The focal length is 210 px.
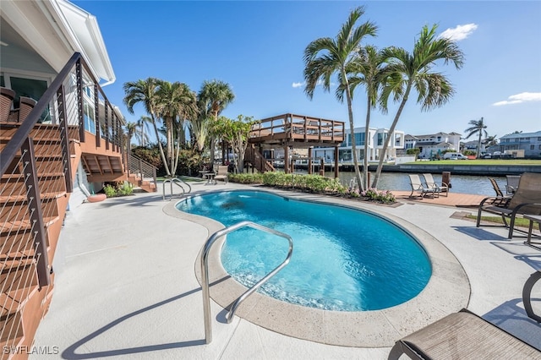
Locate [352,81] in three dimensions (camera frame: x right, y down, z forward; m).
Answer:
(3.70, -4.43, 9.47)

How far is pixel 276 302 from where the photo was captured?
2518 millimetres

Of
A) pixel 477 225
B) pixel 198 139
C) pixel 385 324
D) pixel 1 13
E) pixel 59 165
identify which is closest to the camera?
pixel 385 324

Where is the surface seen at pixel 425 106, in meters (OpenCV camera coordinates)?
(6.14, -2.93, 8.34)

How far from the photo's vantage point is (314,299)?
3.32 metres

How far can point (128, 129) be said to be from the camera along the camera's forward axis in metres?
32.3

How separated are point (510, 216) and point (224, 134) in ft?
44.9

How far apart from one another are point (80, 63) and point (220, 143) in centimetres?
1802

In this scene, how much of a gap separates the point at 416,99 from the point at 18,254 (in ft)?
36.4

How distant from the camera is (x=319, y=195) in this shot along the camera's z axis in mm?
9969

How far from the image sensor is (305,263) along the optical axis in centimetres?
439

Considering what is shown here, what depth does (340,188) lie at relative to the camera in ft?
32.5

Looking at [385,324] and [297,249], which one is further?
[297,249]

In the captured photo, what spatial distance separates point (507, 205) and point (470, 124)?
291ft

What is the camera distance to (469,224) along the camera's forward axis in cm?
538

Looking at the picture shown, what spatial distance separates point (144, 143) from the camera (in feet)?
111

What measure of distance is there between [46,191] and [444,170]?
3691cm

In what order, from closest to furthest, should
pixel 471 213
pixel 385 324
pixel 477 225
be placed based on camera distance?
pixel 385 324
pixel 477 225
pixel 471 213

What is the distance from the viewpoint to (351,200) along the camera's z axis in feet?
28.6

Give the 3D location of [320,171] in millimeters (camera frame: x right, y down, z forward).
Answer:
(3518, -562, 14734)

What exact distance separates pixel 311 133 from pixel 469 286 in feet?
41.6

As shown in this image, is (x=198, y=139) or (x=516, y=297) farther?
(x=198, y=139)
